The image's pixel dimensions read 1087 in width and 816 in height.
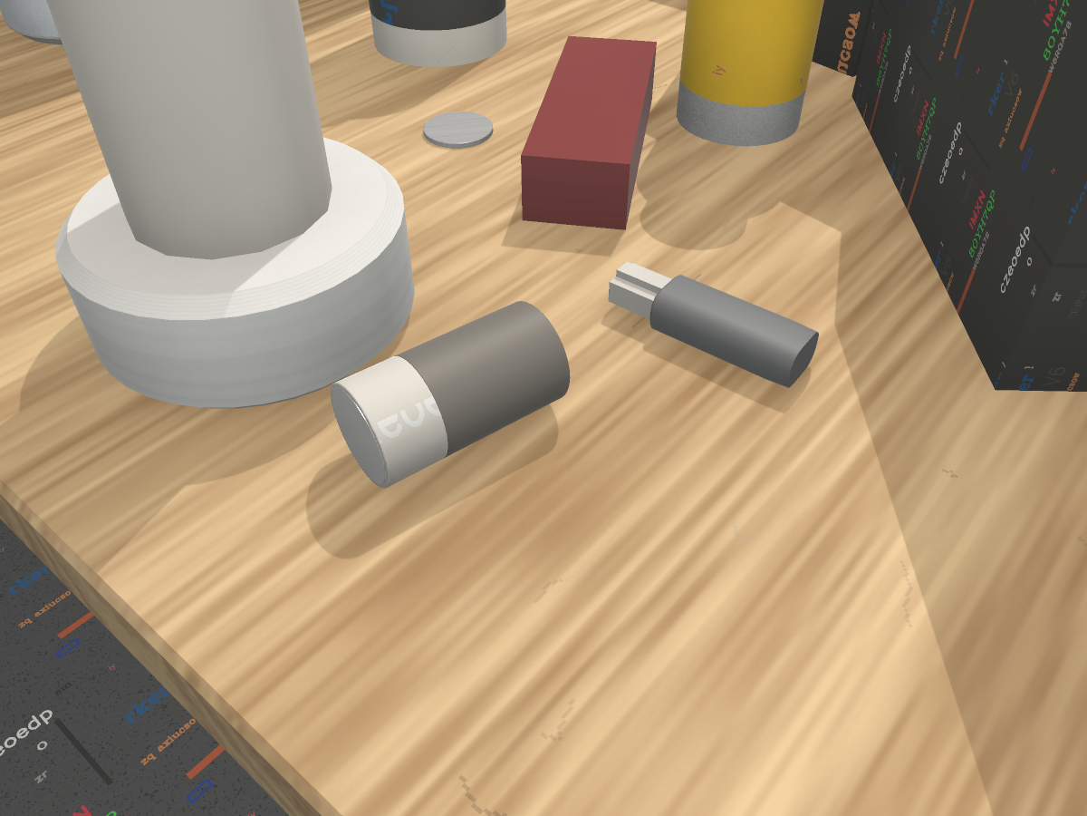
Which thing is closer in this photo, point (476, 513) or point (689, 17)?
point (476, 513)

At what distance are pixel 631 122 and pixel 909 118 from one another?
0.090m

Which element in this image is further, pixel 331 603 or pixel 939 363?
pixel 939 363

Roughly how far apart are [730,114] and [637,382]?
13.5cm

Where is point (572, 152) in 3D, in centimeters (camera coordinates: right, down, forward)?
(0.9, -7.7, 27.7)

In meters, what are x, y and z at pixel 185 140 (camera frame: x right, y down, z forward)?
(-0.076, -0.057, 0.194)

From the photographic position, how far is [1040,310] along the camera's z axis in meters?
0.214

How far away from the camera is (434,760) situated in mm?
162

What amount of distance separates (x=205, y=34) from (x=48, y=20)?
26.2cm

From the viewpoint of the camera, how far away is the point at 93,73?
0.188 metres

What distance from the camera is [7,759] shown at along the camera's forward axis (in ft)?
2.704

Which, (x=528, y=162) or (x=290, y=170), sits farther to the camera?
(x=528, y=162)

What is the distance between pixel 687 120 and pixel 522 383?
6.68 inches

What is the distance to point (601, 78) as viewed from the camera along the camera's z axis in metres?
0.315

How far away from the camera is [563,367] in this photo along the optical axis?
21.4cm

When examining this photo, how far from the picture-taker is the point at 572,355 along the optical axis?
0.796ft

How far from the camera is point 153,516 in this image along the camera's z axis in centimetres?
20.3
